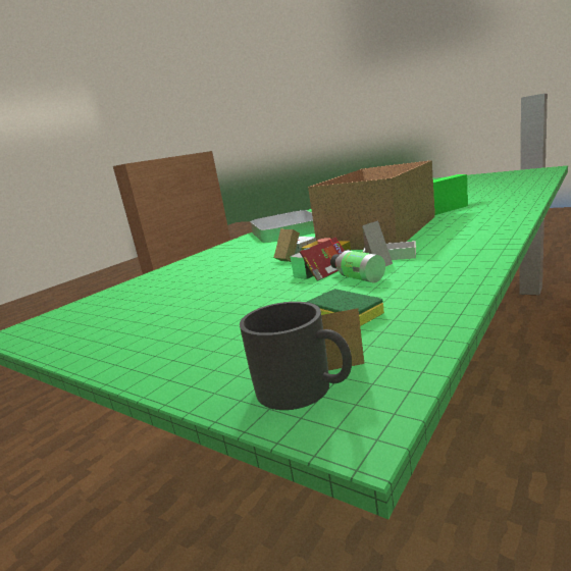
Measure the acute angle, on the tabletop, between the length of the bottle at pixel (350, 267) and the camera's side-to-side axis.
56°

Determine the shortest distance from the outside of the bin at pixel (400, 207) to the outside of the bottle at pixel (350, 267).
6 inches

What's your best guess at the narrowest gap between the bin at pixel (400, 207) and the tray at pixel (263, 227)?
4 inches

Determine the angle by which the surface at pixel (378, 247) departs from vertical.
19°

